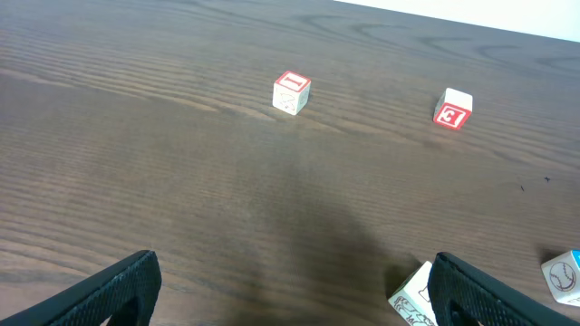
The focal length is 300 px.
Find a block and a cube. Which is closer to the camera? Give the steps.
Block: at (560, 268), depth ≈ 22.0 cm
Cube: at (293, 84), depth ≈ 30.4 cm
Compare the depths: 22.0 < 30.4
Answer: block
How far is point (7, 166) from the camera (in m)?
0.241
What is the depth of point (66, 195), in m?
0.230
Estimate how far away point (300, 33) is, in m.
0.438
